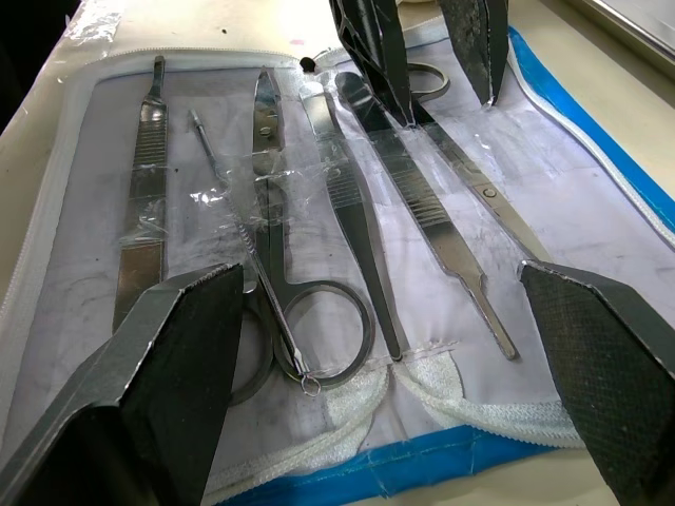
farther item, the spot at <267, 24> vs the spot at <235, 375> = spot at <267, 24>
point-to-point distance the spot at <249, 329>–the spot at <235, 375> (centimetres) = 1.1
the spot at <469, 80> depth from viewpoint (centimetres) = 14.4
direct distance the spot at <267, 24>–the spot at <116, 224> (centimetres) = 13.2
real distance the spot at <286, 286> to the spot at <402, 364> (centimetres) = 3.3
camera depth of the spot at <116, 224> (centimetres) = 11.2
